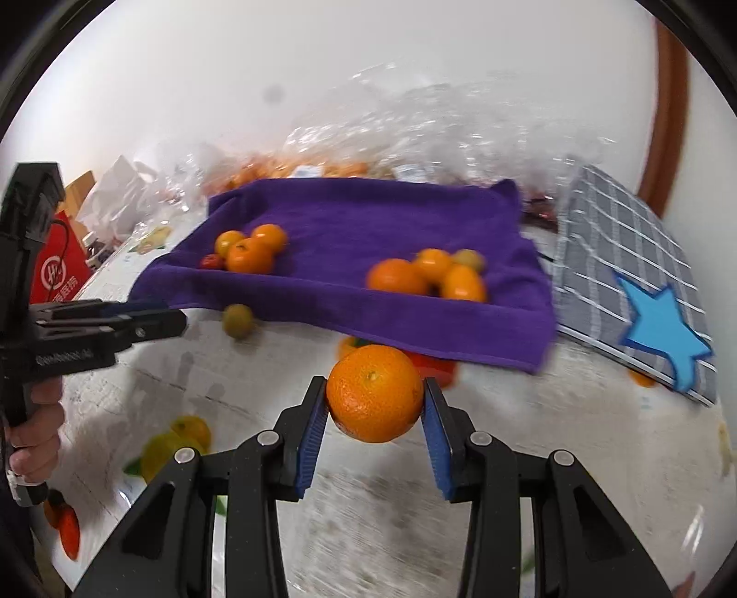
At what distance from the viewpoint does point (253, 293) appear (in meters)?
0.198

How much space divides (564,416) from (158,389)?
0.293 m

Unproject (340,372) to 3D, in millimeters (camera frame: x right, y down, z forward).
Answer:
(-13, 23, 109)

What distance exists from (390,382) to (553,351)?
0.511 feet

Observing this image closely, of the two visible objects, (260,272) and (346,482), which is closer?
(346,482)

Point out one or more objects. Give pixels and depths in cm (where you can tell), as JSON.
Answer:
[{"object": "worktop", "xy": [530, 442], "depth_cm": 14.2}, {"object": "little red fruit", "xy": [211, 262]}, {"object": "purple towel", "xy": [369, 221], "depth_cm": 31.2}]

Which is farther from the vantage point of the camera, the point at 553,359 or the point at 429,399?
the point at 553,359

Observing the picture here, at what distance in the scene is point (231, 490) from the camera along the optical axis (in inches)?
2.07

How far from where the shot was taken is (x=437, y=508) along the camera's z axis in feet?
0.394

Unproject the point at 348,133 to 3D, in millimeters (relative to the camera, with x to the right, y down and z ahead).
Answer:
(-41, -285, 384)

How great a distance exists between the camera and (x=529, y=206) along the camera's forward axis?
0.312m

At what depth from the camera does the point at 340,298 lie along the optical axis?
0.185 meters

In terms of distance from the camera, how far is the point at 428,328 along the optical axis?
177 millimetres

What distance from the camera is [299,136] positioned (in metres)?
0.393

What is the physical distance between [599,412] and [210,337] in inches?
11.96

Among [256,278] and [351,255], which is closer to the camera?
[256,278]

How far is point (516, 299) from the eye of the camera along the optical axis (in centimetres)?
18.7

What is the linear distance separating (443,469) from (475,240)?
253 millimetres
